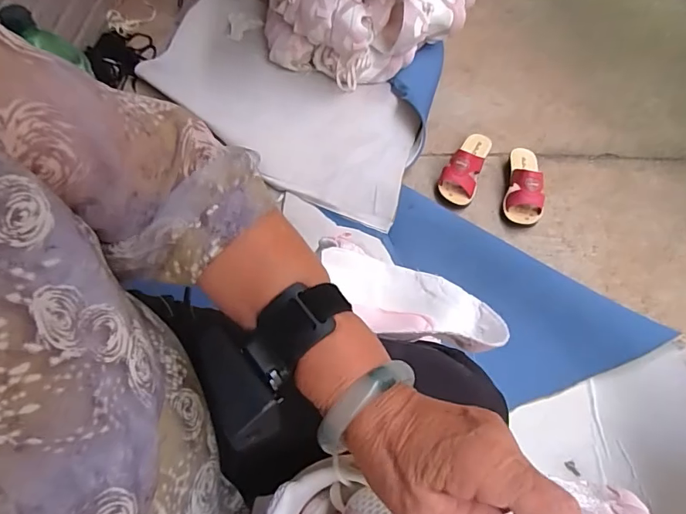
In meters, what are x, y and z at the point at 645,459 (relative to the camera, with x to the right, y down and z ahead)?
(0.490, 0.329, 0.739)

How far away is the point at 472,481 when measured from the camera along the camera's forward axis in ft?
0.67

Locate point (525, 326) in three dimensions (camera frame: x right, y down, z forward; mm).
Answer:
(350, 132, 873)

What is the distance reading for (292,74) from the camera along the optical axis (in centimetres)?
127.4

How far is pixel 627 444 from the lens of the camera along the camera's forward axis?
76.5cm

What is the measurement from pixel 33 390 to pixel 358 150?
3.143 ft

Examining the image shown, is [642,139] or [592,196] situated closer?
[592,196]

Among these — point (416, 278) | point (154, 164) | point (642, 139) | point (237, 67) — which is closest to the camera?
point (154, 164)

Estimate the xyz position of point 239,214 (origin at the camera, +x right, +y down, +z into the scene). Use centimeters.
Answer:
(-6.2, -2.5, 27.1)

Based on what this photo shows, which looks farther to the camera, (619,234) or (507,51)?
(507,51)

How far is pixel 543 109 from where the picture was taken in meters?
1.24

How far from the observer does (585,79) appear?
1294 millimetres

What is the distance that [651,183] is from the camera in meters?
1.11

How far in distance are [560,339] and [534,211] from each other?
295 mm

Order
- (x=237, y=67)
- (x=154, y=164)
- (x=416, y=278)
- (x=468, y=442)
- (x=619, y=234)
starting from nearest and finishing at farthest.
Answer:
(x=468, y=442) < (x=154, y=164) < (x=416, y=278) < (x=619, y=234) < (x=237, y=67)

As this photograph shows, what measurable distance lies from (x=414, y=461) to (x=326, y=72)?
1.17 m

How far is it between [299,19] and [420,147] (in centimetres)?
42.6

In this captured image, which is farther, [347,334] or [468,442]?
[347,334]

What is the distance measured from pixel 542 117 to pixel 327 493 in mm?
1176

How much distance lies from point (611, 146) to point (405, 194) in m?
0.59

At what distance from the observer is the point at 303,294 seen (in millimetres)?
259

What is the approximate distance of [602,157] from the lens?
1150 millimetres

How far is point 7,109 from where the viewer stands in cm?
19.0
